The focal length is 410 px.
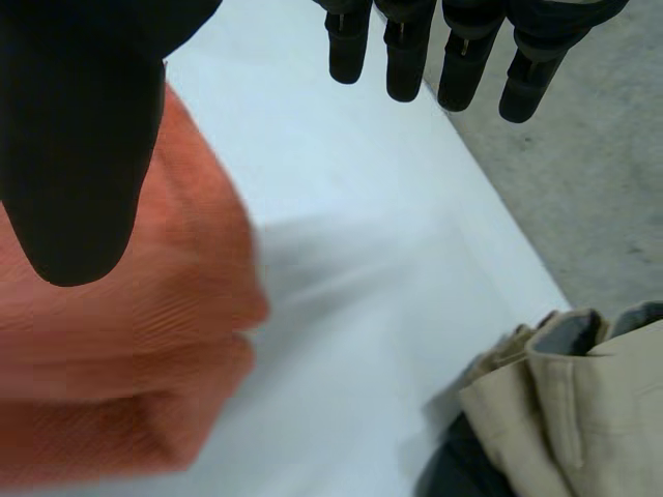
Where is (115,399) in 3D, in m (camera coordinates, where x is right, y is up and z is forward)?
(-0.102, -0.074, 0.194)

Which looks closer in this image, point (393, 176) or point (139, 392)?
point (139, 392)

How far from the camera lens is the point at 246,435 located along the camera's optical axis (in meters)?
0.22

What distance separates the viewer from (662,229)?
50.1cm

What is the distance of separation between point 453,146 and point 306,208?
1.154 ft

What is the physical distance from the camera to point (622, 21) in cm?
48.7

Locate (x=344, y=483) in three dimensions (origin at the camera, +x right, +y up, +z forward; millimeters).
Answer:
(10, -142, 242)

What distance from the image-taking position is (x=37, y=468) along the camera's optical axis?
168 mm

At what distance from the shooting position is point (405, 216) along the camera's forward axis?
1.386ft

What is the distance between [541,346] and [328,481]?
6.85 inches

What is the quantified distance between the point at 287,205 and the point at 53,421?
0.20m

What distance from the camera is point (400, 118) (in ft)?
1.75

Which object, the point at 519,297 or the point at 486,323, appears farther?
the point at 519,297

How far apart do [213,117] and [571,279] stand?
531mm

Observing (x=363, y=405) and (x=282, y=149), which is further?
(x=282, y=149)

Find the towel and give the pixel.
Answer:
(124, 353)

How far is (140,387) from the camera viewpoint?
198 millimetres

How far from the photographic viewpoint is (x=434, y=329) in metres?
0.36
